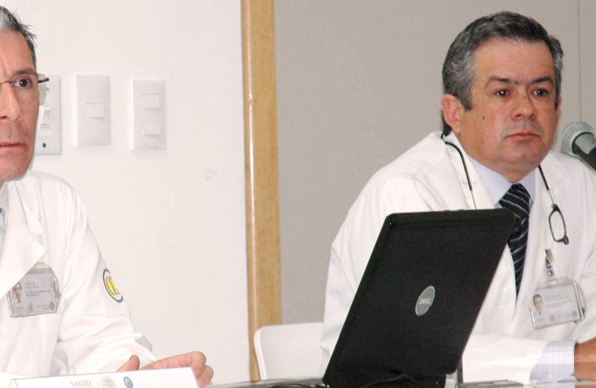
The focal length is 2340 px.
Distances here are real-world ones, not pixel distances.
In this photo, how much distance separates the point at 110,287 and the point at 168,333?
4.71 ft

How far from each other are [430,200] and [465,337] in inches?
52.7

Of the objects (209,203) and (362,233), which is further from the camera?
(209,203)

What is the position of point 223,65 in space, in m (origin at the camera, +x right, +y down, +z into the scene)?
(-0.23, -0.39, 7.10)

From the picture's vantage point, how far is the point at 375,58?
24.9 ft

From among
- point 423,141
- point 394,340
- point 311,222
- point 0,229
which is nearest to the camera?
point 394,340

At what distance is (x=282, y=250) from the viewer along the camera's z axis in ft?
24.0

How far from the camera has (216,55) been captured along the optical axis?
7077 millimetres

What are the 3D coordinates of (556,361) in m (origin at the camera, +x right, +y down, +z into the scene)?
(0.56, 0.36, 5.09)

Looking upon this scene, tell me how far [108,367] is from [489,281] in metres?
1.08

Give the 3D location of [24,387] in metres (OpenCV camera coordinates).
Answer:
(-0.38, 0.27, 3.22)

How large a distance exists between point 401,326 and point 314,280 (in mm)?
3258

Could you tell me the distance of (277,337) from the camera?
573cm

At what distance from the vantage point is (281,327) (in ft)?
18.9

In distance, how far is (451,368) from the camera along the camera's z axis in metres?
4.47

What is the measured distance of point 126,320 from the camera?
547cm

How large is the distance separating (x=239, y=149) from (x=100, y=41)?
0.65 m

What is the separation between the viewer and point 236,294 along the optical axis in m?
7.12

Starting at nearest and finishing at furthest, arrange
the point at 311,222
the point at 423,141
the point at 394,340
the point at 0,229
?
1. the point at 394,340
2. the point at 0,229
3. the point at 423,141
4. the point at 311,222

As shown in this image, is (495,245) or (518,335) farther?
(518,335)

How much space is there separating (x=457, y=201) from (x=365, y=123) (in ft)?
5.64

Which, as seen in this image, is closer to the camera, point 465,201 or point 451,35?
point 465,201

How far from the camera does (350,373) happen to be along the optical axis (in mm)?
4171
